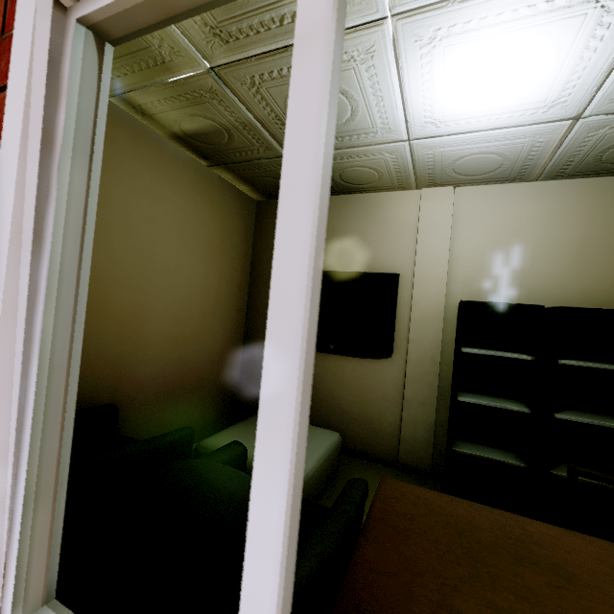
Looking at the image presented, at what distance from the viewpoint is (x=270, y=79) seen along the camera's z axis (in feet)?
5.90

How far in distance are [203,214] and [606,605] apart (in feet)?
10.9

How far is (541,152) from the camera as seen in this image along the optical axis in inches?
89.4

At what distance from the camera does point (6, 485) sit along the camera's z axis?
572 mm

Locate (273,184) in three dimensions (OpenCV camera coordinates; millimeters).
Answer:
(-357, -1320, 3312)

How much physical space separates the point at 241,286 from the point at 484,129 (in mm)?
2740

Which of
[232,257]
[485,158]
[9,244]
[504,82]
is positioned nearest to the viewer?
[9,244]

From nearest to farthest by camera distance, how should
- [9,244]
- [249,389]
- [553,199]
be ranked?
[9,244]
[553,199]
[249,389]

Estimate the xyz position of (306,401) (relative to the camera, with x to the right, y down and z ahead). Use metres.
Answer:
(0.00, 0.12, 0.40)

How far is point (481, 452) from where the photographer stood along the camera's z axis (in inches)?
98.7

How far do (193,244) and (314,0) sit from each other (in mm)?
2791

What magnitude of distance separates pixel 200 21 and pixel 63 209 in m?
1.48

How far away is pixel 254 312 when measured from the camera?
3783mm

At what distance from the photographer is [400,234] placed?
124 inches

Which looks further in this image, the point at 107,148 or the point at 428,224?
the point at 428,224

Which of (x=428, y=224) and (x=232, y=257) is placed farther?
(x=232, y=257)

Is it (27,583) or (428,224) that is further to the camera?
(428,224)

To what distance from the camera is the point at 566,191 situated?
2.63 m

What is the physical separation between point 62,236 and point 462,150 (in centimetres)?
263

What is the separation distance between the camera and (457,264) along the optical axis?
2.93m

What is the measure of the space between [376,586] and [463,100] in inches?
91.5

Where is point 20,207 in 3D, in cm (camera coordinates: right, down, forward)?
(-53, -19, 57)

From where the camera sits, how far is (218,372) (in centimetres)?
343
